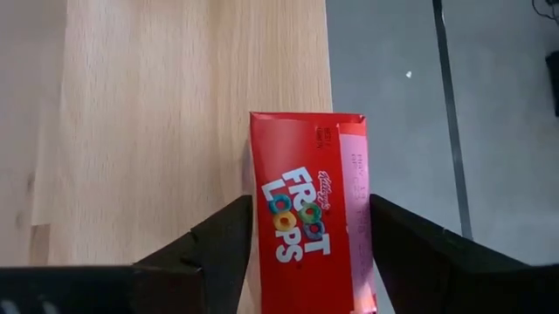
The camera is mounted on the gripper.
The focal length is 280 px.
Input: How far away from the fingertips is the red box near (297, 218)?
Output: 1.7 cm
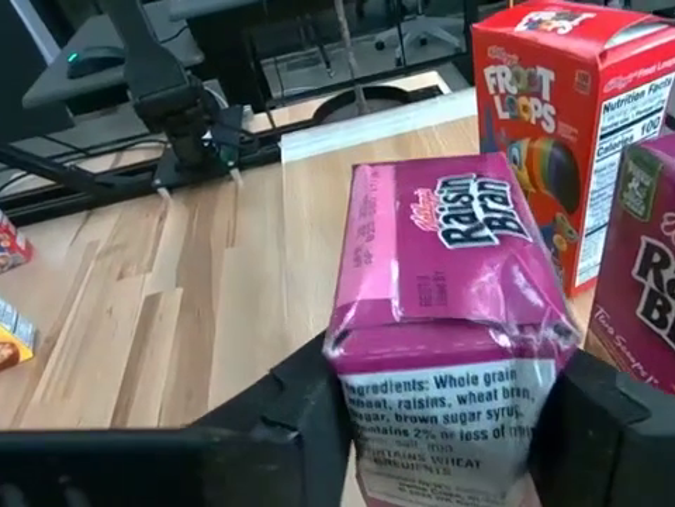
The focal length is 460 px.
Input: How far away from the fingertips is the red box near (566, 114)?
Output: 11.4 cm
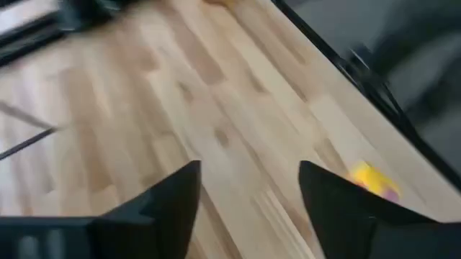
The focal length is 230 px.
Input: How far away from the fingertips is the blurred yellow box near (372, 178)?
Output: 18.6 cm
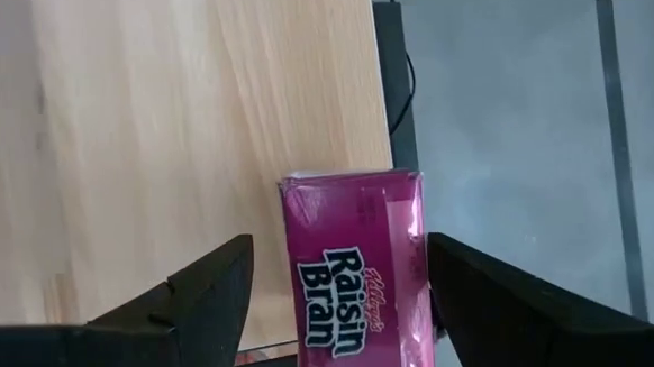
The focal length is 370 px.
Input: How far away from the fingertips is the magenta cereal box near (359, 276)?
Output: 1.1 cm
